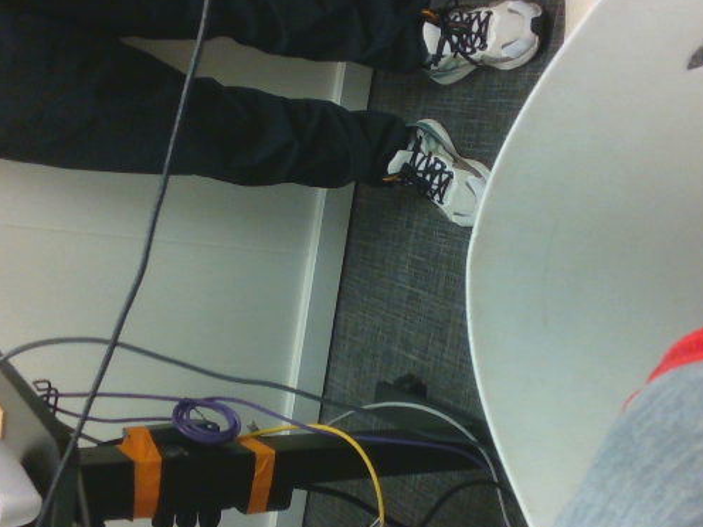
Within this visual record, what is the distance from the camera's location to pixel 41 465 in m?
0.732

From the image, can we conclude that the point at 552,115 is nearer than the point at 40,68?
Yes

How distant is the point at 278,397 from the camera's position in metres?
1.886

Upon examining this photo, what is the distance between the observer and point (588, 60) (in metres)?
0.346

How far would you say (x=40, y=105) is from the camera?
112.4 cm

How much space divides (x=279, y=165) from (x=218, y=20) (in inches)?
9.49

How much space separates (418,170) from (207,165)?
1.323ft

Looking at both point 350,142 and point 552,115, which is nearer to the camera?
point 552,115

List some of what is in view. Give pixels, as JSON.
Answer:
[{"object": "clothes", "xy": [702, 506]}, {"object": "basket wall", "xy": [614, 230]}]

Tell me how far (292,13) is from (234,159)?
0.806ft

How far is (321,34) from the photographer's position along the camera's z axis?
55.61 inches

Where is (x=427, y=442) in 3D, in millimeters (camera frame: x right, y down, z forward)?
(112, 266, 1268)

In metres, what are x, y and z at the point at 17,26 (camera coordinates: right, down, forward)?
(-0.415, -0.295, 1.090)

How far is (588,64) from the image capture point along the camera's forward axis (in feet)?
1.141

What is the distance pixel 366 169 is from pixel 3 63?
2.112ft

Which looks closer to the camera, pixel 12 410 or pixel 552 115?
pixel 552 115

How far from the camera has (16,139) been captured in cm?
114.8

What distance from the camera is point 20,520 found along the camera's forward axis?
2.198ft
